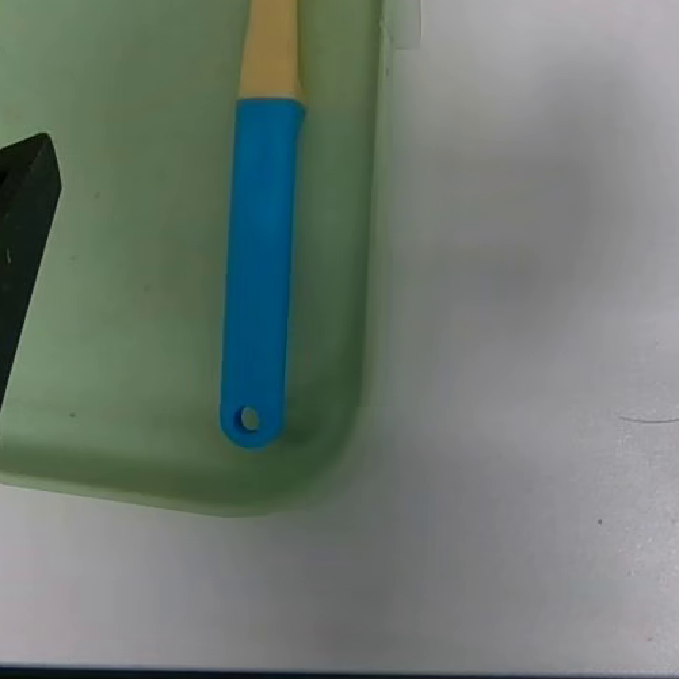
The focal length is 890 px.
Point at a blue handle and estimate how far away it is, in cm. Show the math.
Pixel: (267, 117)
Endpoints: (247, 446), (271, 98)
Size in pixels = sqrt((271 - 247)**2 + (446 - 98)**2) = 349 px
True size ~ 7.7 cm
Distance from the camera = focal length * true size / size in pixels = 890 * 7.7 / 349 = 19.6 cm
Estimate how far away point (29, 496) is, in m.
0.227
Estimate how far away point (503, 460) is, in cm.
20.1
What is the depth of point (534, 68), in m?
0.202
